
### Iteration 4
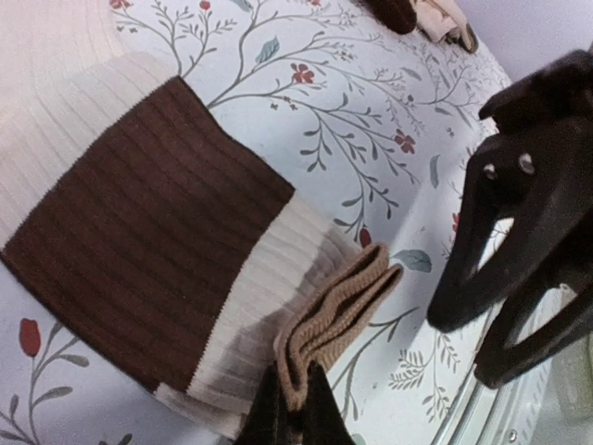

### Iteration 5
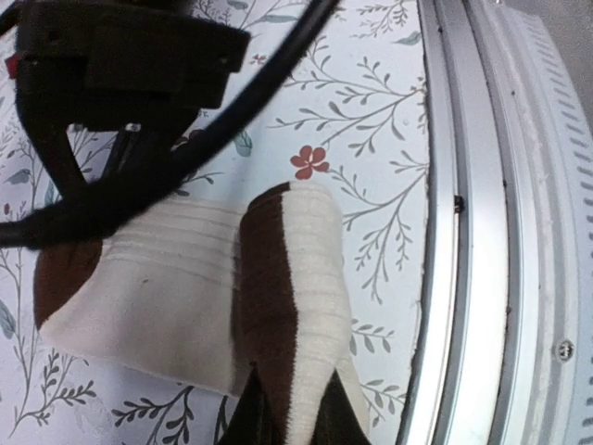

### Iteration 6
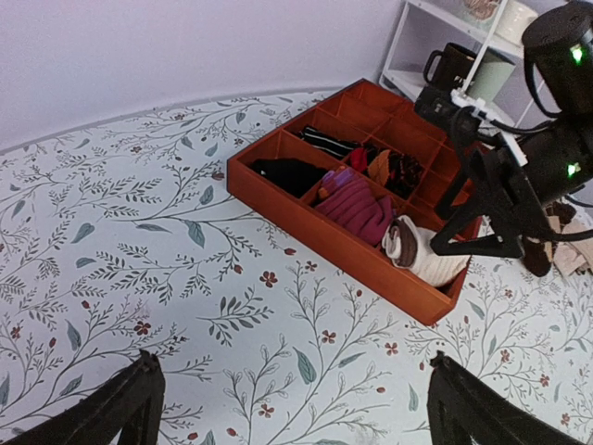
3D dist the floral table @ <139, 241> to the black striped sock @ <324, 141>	25.0 centimeters
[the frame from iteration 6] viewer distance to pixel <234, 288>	28.8 centimeters
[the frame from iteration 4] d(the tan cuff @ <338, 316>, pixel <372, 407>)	5.0 centimeters
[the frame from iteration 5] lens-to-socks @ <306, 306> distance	8.0 centimeters
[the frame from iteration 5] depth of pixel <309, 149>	14.9 centimeters
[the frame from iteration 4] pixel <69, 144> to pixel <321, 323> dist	9.6 centimeters
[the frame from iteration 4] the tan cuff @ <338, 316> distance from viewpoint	9.9 centimeters
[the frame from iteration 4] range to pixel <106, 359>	7.5 centimeters
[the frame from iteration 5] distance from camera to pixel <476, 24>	18.5 centimeters
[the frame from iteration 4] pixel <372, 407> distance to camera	11.1 centimeters
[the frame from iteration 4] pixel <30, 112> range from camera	7.7 centimeters
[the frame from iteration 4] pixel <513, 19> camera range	41.0 centimeters
